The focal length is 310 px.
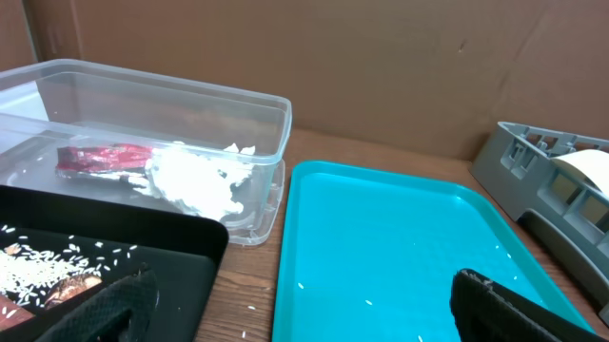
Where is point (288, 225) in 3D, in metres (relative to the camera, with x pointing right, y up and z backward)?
(-0.018, -0.060, -0.348)

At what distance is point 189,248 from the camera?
0.964 feet

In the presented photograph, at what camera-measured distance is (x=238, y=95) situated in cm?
42.0

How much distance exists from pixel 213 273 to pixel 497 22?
0.56 metres

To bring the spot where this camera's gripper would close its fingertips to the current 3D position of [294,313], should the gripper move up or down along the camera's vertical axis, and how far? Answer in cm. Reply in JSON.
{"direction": "down", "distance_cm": 8.8}

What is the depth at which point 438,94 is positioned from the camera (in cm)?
56.3

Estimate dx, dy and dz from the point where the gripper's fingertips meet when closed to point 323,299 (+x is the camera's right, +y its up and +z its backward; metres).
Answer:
(0.017, -0.083, -0.186)

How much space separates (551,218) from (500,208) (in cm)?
8.9

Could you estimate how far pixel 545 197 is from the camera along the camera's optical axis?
1.394 ft

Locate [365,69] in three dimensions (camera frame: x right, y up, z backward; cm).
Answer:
(10.8, 18.1, -54.8)

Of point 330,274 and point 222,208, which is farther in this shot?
point 222,208

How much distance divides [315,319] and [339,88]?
0.42m

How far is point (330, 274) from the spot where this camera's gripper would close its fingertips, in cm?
22.7

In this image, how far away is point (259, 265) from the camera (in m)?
0.30

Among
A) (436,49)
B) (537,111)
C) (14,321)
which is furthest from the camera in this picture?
(537,111)

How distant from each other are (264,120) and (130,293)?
14.32 inches

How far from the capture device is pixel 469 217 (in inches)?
17.60

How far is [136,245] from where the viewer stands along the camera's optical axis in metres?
0.29

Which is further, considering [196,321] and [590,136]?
[590,136]

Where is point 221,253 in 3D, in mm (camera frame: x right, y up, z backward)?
(-78, -76, -286)

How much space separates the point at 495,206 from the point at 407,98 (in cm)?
23.8

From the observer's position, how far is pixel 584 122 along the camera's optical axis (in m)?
0.58

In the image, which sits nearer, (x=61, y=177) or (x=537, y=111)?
(x=61, y=177)

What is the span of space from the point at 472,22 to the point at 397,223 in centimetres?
36.0

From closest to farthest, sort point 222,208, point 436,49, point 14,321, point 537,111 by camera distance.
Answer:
point 14,321, point 222,208, point 436,49, point 537,111

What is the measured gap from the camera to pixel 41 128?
0.884 ft

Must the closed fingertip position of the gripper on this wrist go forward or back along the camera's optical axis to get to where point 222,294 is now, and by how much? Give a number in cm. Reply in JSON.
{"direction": "forward", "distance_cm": 17.7}
